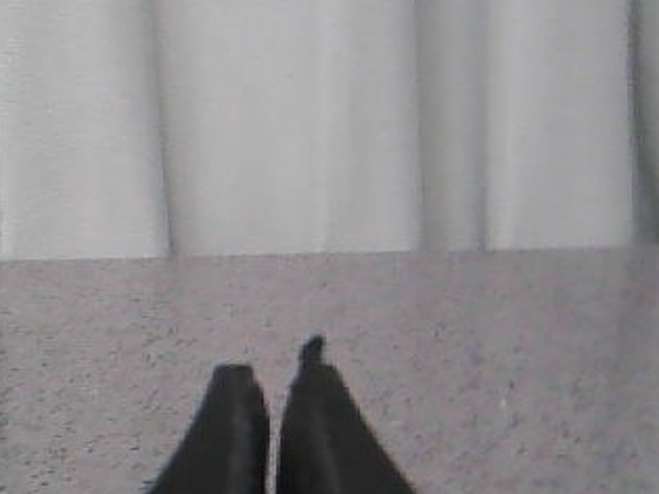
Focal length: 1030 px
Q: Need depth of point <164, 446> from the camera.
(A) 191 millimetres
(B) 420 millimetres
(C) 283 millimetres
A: (B) 420 millimetres
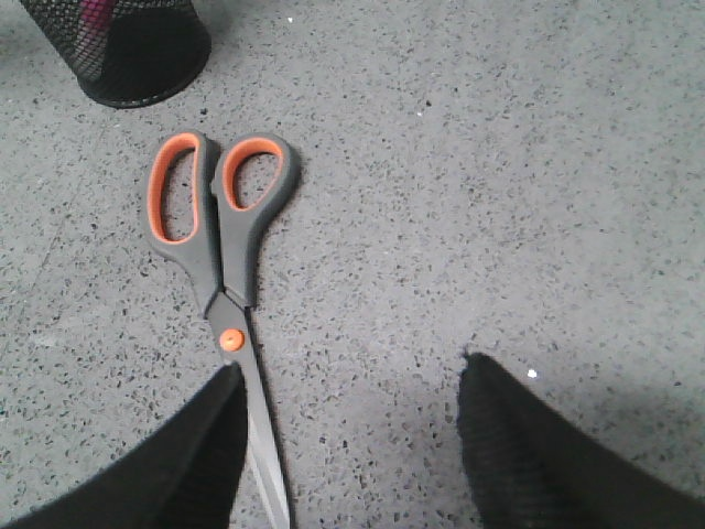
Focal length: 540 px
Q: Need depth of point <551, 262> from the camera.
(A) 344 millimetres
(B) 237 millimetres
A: (B) 237 millimetres
